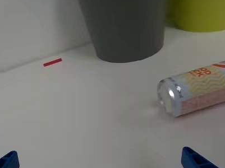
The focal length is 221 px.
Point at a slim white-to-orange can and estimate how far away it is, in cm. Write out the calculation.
Pixel: (200, 89)
Endpoints: (195, 70), (206, 107)
Size in pixels = sqrt((206 - 195)**2 + (107 - 70)**2) = 39 px
Real size ~ 5.0 cm
Distance from the camera = focal length * real size / size in pixels = 221 * 5.0 / 39 = 28.3 cm
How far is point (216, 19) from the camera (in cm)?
47.7
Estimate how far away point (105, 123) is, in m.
0.32
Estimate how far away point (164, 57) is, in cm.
44.4
